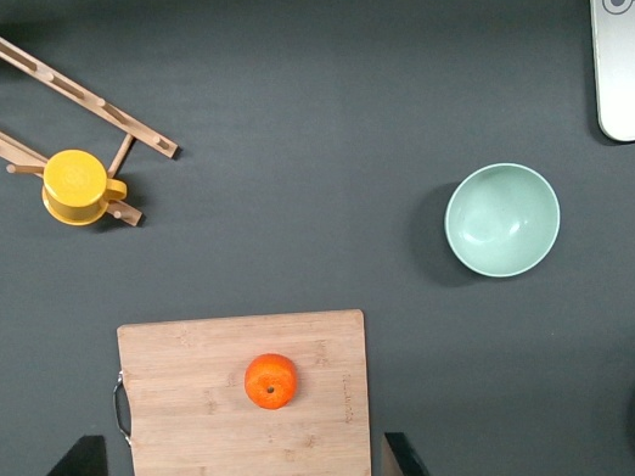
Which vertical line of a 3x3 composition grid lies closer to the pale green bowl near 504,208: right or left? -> right
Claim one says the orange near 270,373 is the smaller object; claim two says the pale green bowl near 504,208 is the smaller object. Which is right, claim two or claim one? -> claim one
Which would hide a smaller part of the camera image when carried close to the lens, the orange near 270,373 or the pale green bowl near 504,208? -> the orange
